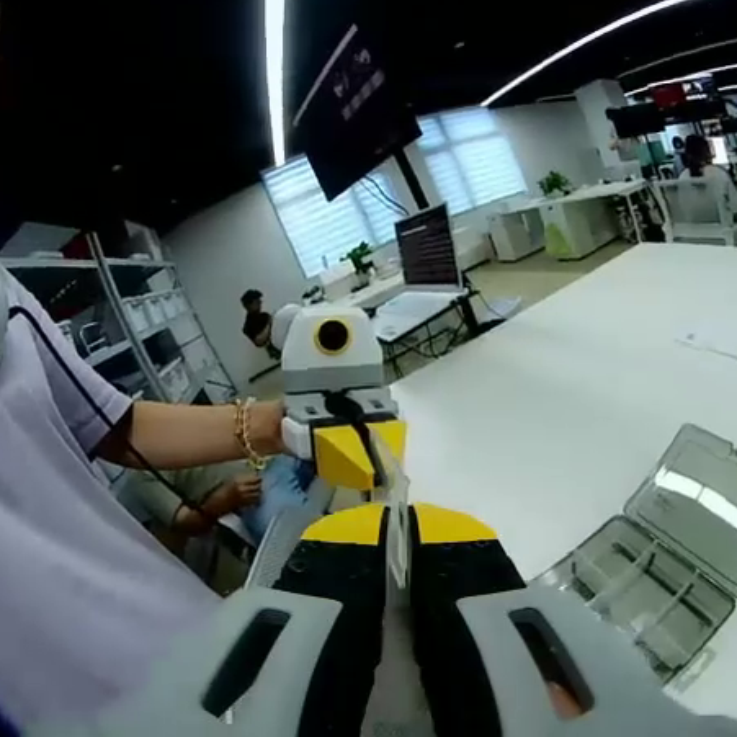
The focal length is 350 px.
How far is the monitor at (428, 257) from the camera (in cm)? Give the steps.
Actual size ≈ 21.8 cm
Endpoints: (420, 213), (433, 284)
Apparent size = √((433 − 420)² + (284 − 213)²) = 72 px
Depth = focal length × actual size / apparent size = 350 × 21.8 / 72 = 106.0 cm
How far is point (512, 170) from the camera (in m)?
4.56
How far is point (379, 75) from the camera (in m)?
0.58
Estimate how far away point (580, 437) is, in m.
0.41
